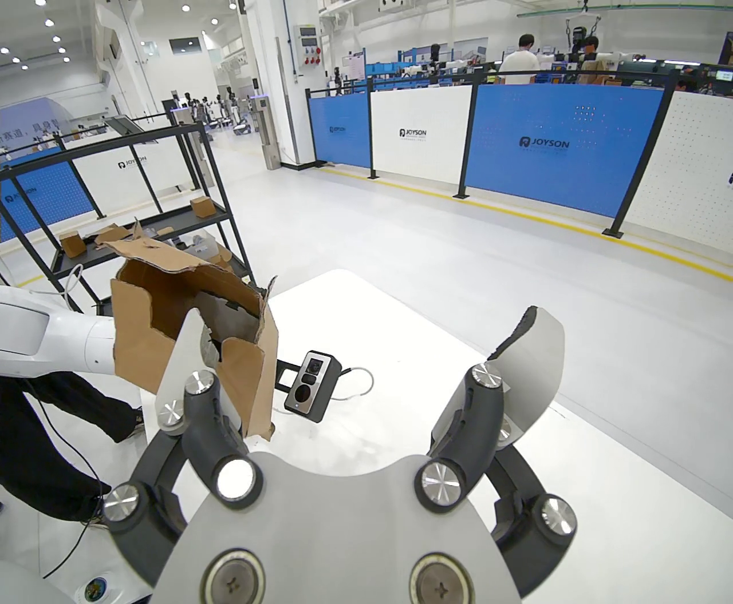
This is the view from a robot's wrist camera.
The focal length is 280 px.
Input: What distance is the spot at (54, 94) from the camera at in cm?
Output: 371
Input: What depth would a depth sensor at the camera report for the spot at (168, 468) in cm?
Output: 8
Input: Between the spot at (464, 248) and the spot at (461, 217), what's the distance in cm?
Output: 63
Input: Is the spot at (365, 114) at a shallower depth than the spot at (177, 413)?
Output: no
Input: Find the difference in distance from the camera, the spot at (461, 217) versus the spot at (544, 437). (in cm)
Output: 218
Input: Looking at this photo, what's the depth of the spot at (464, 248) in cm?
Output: 213
